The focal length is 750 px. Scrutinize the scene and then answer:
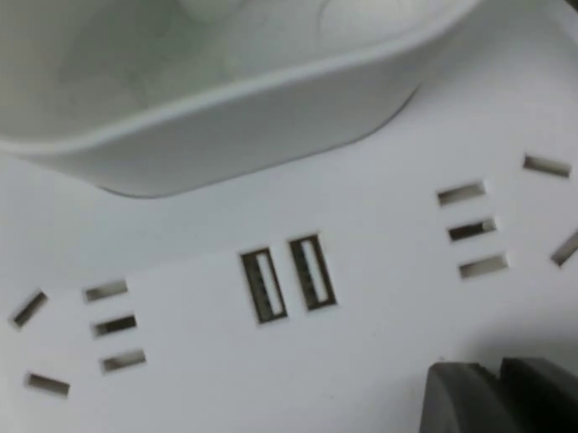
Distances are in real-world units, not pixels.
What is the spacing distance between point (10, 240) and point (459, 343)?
79 millimetres

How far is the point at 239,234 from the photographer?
12.9cm

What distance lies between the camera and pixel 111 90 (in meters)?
0.131

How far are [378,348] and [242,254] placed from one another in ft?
0.090

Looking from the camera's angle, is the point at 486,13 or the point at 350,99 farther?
the point at 486,13

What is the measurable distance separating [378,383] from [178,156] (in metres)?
0.055

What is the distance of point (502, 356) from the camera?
12.8 cm

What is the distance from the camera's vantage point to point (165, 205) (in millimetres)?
129

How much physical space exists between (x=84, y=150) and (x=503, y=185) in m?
0.077

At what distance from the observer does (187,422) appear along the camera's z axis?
127 millimetres

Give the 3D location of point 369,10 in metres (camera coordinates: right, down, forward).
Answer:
(0.013, -0.035, 0.131)

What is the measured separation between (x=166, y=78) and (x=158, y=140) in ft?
0.166

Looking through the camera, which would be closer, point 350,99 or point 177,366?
point 350,99

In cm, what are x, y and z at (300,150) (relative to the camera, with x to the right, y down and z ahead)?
(0.2, -1.0, 12.0)

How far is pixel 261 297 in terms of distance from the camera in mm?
128

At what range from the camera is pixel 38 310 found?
129 mm

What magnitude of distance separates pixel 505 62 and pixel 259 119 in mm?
59

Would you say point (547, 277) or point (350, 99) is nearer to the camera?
point (350, 99)

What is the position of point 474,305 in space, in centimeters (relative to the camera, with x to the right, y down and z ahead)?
(3.0, 1.5, 12.8)

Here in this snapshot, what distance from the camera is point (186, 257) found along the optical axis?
12.9 cm

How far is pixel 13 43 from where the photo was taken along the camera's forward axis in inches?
4.18
